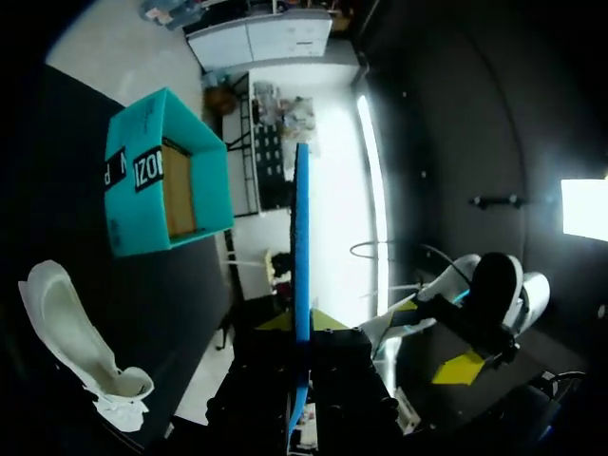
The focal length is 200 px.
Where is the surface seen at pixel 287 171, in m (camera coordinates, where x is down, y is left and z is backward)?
(-0.869, 0.256, -2.701)

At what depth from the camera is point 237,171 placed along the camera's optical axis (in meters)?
2.993

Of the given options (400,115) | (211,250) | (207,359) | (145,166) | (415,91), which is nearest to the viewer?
(145,166)

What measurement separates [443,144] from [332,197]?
76.57 inches

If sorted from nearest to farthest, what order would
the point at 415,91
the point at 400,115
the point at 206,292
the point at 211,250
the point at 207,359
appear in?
the point at 206,292 < the point at 211,250 < the point at 207,359 < the point at 415,91 < the point at 400,115

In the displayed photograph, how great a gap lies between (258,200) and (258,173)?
1.289 feet

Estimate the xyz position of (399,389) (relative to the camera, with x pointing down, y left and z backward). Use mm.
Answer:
(2933, -1769, -2628)

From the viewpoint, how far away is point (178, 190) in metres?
0.524

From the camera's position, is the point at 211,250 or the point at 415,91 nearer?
the point at 211,250

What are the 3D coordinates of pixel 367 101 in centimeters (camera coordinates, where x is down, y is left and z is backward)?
(-208.0, -96.3, -254.2)

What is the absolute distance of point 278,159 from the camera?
2.609 meters

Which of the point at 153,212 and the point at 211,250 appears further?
the point at 211,250

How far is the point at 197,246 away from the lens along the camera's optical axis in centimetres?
64.2

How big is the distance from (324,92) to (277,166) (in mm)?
1823

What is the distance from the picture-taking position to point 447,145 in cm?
203.8

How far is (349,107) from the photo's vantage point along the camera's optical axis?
3081mm

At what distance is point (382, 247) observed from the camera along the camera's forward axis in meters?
3.003

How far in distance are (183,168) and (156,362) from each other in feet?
1.903

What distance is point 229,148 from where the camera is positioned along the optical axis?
293.5 centimetres

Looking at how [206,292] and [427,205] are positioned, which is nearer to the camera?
[206,292]

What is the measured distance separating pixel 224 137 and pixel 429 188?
11.250 feet

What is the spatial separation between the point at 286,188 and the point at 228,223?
2111 millimetres

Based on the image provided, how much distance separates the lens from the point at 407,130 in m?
2.759
